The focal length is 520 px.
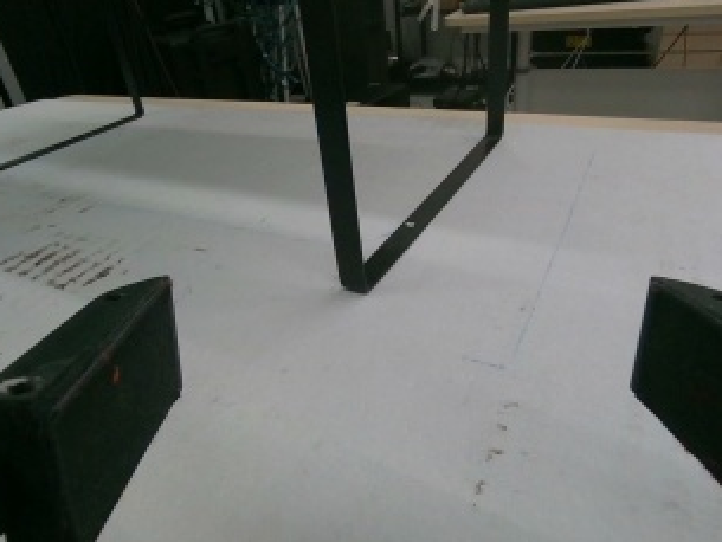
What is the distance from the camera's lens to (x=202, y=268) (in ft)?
0.786

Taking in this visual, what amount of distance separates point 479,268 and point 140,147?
0.321 m

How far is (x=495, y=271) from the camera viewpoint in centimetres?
21.4

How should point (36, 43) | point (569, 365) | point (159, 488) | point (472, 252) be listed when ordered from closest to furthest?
point (159, 488), point (569, 365), point (472, 252), point (36, 43)

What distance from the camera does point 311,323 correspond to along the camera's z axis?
0.196 meters

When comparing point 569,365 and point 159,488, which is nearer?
point 159,488

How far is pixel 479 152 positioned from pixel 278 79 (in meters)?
1.921

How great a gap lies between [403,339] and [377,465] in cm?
5.2

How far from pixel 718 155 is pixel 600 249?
133mm

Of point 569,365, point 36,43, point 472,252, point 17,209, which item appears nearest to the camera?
point 569,365

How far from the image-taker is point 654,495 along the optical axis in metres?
0.124

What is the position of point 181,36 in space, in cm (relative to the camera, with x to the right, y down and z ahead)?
(-61.6, -80.3, 174.6)

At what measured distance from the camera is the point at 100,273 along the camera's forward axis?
245 millimetres

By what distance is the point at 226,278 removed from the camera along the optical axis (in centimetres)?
23.0

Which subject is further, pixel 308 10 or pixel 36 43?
pixel 36 43

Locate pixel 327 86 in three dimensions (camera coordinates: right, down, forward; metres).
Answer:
(-0.011, -0.058, 0.162)

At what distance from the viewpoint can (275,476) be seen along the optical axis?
139 mm

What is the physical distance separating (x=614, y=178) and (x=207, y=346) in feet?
0.739

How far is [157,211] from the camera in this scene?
301 millimetres

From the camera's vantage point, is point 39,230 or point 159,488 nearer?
point 159,488

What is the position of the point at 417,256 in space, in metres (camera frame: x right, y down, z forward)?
(0.025, -0.006, 0.228)

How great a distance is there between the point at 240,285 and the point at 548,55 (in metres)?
1.695

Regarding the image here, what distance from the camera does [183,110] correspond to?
0.511 m
